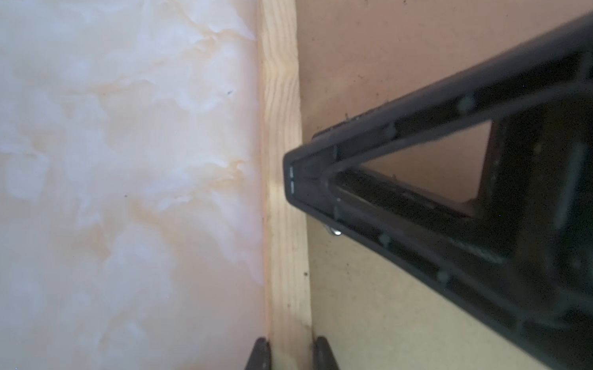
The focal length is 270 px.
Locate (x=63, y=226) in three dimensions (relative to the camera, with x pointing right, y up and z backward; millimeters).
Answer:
(-87, -15, -96)

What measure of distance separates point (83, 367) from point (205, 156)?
0.084 metres

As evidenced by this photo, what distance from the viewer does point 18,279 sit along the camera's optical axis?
0.091 metres

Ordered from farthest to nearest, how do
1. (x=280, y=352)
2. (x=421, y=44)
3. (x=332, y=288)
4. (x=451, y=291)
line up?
(x=421, y=44), (x=332, y=288), (x=280, y=352), (x=451, y=291)

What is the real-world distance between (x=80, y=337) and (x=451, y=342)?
0.476 ft

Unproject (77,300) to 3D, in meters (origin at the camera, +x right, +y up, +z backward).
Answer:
(-0.080, -0.040, -0.093)

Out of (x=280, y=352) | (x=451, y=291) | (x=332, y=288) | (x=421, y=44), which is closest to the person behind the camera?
(x=451, y=291)

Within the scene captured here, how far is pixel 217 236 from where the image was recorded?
4.19 inches

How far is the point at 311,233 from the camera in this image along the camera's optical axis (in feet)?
0.346

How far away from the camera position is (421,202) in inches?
3.76

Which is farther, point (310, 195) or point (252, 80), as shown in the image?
point (252, 80)

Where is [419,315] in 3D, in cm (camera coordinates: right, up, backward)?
(5.1, -5.1, -10.9)

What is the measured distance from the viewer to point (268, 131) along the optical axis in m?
0.097

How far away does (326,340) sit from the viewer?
0.283 ft

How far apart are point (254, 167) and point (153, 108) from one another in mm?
47

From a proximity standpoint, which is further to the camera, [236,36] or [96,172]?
[236,36]

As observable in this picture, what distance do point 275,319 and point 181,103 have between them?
3.50 inches

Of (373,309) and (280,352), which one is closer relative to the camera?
(280,352)

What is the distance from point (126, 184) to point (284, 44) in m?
0.080

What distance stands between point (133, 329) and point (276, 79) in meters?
0.102

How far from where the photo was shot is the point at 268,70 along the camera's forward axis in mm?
101

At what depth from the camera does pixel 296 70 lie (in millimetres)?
103

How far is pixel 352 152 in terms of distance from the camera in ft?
0.228
